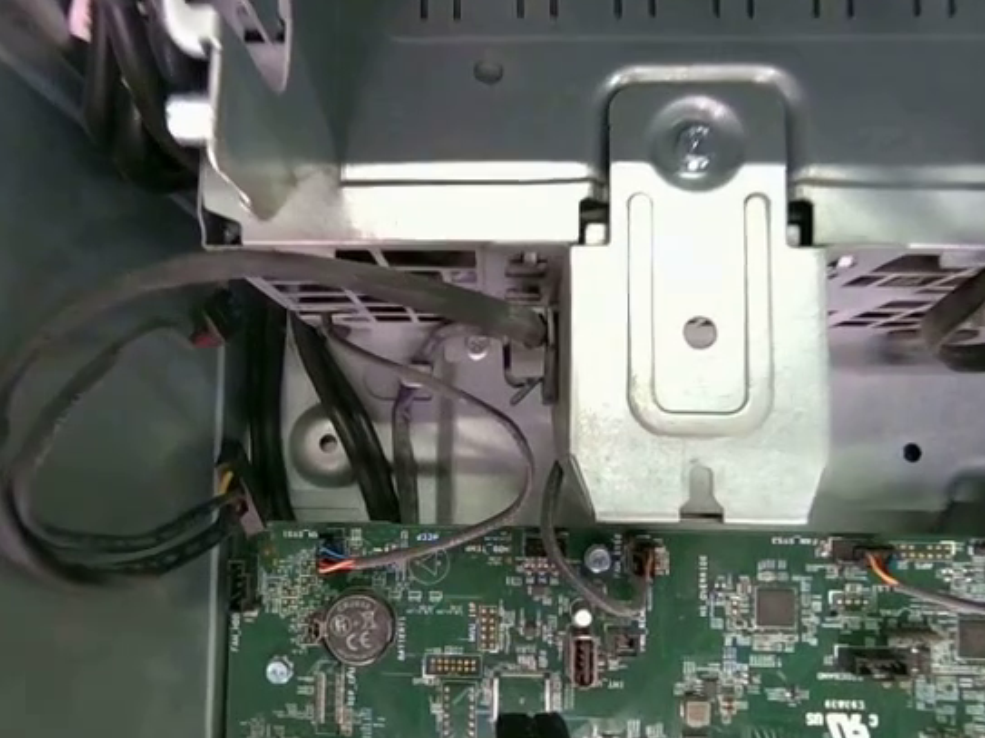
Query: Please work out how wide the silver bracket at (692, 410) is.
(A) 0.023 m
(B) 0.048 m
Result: B
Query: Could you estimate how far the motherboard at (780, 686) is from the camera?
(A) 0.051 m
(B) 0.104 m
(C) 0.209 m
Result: C
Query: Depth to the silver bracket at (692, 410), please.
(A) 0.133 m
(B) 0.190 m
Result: A
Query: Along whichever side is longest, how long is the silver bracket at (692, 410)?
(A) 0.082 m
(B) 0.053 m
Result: A
